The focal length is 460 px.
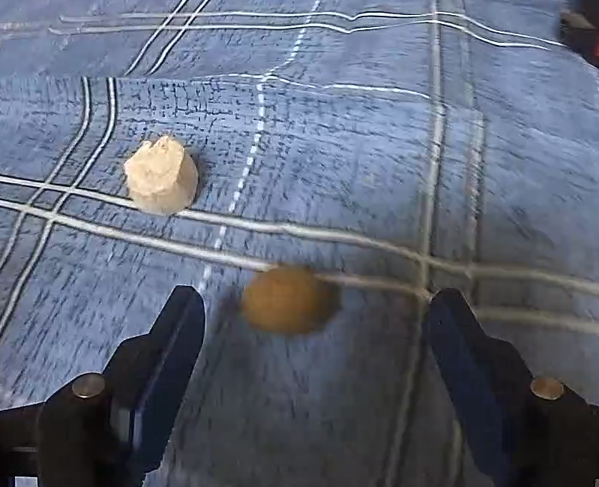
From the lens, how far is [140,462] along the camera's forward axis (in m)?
0.073

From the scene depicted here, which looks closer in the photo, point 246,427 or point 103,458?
point 103,458

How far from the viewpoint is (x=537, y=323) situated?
0.125 m

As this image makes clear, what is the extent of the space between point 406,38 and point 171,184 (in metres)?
0.137

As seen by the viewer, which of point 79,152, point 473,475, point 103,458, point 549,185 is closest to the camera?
point 103,458

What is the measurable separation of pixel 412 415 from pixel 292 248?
0.212 feet

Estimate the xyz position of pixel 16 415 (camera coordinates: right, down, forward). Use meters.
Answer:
(-0.055, 0.035, 0.074)

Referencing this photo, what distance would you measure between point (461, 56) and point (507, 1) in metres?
0.081

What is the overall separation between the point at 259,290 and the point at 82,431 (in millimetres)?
66

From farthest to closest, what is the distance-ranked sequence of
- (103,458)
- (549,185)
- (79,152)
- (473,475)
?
(79,152), (549,185), (473,475), (103,458)

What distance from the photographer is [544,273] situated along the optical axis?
0.134 m

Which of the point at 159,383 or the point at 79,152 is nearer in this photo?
the point at 159,383

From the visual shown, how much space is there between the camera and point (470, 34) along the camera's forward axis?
0.681ft

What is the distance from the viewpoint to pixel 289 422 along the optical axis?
4.70 inches

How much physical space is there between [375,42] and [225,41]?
0.078m

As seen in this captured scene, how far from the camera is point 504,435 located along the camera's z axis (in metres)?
0.069

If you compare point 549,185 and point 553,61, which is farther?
point 553,61

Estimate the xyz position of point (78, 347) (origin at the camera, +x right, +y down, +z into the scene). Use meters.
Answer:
(-0.072, 0.035, 0.136)

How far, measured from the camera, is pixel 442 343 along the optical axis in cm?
10.2

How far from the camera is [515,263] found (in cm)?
13.7

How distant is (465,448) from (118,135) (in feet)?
0.583

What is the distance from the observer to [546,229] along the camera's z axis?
142 millimetres

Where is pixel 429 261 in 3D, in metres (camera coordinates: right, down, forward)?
(0.041, 0.006, 0.142)
